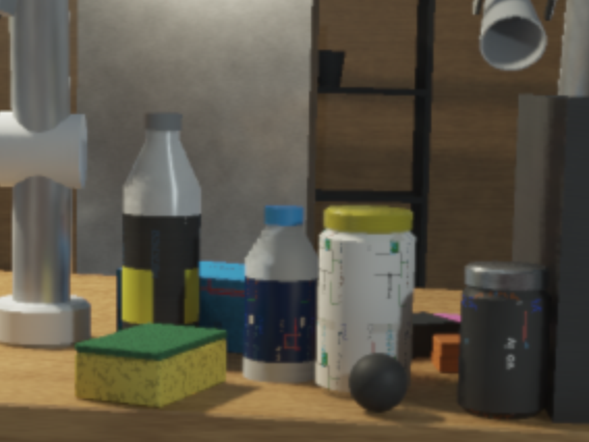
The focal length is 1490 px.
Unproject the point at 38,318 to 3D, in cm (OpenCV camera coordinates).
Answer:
(-21.1, 8.1, 124.1)

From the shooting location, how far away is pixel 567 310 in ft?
3.284

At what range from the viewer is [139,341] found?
1067mm

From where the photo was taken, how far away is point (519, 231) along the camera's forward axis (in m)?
1.248

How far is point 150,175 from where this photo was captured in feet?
3.891

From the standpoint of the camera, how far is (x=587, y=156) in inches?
39.01

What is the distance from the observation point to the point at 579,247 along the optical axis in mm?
997

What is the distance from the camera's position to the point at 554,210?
3.392ft

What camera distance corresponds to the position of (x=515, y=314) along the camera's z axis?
100.3 cm

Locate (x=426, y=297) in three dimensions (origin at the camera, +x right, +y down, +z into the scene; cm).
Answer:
(14.1, 8.2, 158.9)
